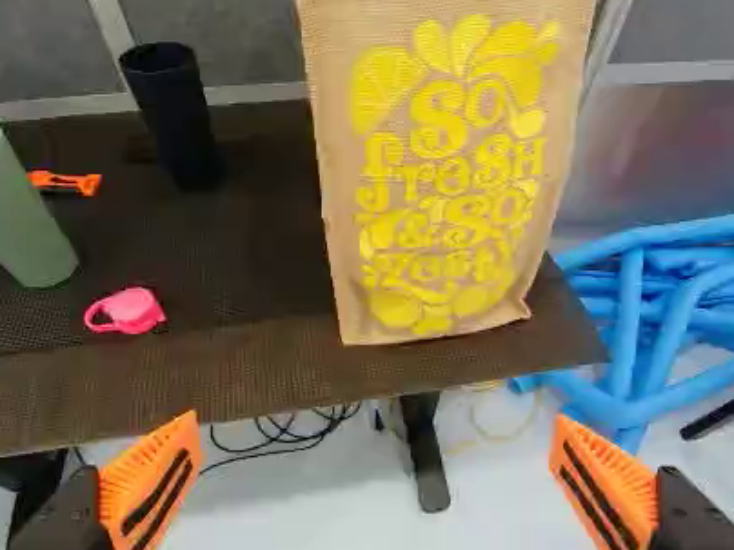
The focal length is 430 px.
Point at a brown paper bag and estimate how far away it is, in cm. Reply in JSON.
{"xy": [446, 48], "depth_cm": 28.5}
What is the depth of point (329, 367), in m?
0.463
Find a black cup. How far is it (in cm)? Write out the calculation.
Position in the image: (184, 142)
Edge pixels: (148, 126), (207, 106)
Size in the image = √((207 - 148)² + (126 - 106)²) = 62 px
Real size ≈ 7.7 cm
Depth = focal length · real size / size in the image = 430 · 7.7 / 62 = 53.4 cm
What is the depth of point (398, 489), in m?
1.013
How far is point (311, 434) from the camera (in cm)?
108.1
